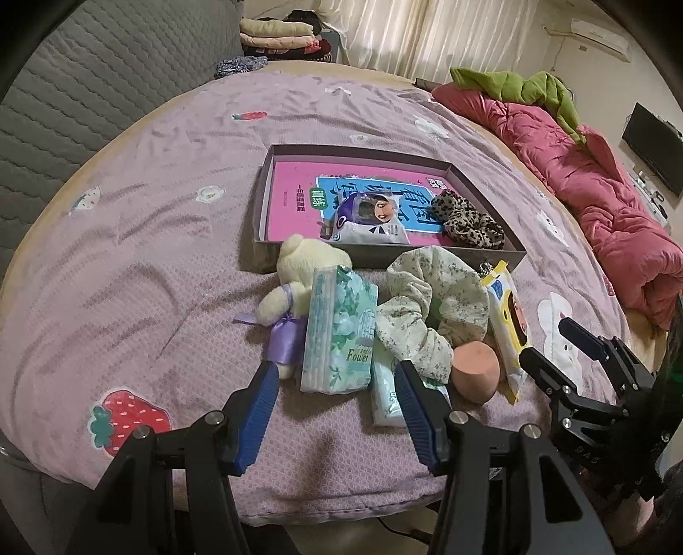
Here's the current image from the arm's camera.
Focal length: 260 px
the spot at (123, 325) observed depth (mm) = 164
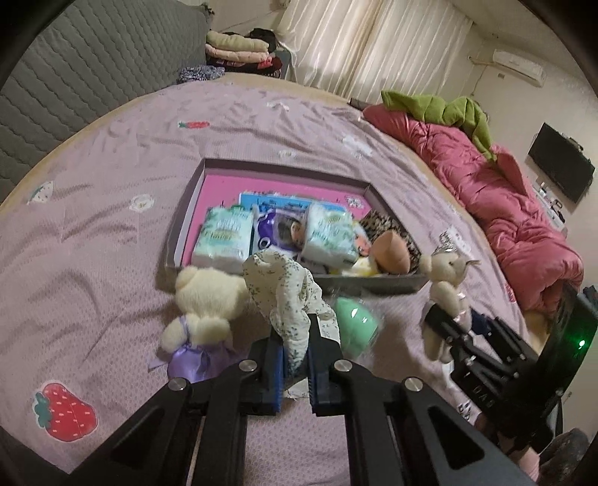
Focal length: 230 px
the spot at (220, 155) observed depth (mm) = 374
